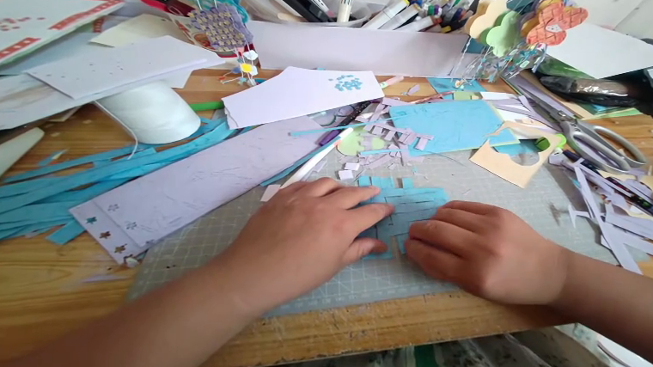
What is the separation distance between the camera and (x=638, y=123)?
12.34 inches

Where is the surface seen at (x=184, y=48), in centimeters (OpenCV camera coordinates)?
(-13.8, -17.7, 27.6)

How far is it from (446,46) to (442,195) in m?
0.302

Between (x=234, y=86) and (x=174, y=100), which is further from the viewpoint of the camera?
(x=234, y=86)

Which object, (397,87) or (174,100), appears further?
(397,87)

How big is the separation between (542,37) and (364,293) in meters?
0.421

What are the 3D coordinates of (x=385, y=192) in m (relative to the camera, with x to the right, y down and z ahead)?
(0.063, 0.014, 0.285)

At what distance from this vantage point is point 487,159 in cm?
29.1

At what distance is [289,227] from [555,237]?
255mm

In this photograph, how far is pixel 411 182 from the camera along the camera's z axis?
289 millimetres

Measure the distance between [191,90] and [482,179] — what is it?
0.432 metres

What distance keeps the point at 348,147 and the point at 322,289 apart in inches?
7.12

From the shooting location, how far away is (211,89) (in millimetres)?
419

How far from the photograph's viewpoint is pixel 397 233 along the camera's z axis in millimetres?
263

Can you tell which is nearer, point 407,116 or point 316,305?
point 316,305

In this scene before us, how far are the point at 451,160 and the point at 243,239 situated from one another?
0.231 m

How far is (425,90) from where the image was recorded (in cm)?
37.8

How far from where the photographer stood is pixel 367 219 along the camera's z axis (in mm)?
225

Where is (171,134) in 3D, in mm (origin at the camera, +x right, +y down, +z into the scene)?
(-160, -72, 329)

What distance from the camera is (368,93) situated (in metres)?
0.359

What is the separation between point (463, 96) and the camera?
35.8cm
